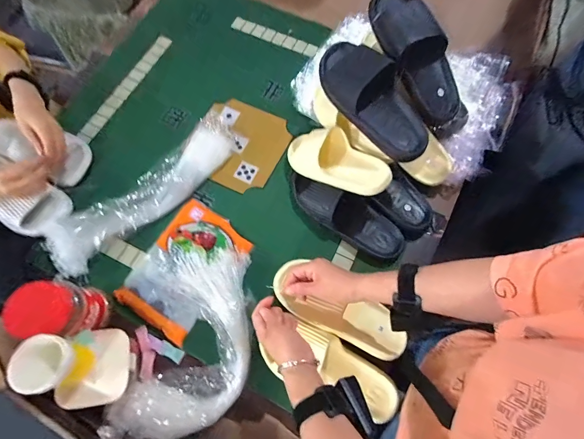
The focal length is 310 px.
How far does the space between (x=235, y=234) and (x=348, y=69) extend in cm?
38.3

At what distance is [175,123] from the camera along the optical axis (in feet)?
2.469

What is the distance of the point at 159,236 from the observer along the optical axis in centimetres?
63.6

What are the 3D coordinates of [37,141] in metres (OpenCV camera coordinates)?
(-0.495, -0.150, 0.612)

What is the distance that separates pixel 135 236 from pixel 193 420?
0.359 metres

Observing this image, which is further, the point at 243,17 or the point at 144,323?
the point at 243,17

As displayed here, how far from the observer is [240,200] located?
68.2 cm

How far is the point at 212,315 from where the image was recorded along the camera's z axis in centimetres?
54.4

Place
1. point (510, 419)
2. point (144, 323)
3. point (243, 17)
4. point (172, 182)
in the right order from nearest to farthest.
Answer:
point (510, 419) < point (144, 323) < point (172, 182) < point (243, 17)

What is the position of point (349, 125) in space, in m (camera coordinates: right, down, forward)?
(0.114, -0.183, 0.613)

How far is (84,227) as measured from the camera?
627mm

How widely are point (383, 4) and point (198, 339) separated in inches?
26.91

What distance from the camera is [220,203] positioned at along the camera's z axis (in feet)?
2.222

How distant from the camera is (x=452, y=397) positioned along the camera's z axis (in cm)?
34.2

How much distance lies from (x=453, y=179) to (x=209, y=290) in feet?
1.778

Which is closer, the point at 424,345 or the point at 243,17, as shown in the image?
the point at 424,345

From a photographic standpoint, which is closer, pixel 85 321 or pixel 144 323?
pixel 85 321

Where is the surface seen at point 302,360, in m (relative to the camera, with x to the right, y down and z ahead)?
(0.014, 0.185, 0.404)

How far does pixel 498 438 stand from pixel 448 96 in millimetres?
561

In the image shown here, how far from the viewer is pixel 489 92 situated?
737mm

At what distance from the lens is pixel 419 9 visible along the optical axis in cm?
55.7

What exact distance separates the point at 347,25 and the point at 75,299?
84.1cm

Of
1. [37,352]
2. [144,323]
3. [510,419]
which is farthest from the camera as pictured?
[144,323]
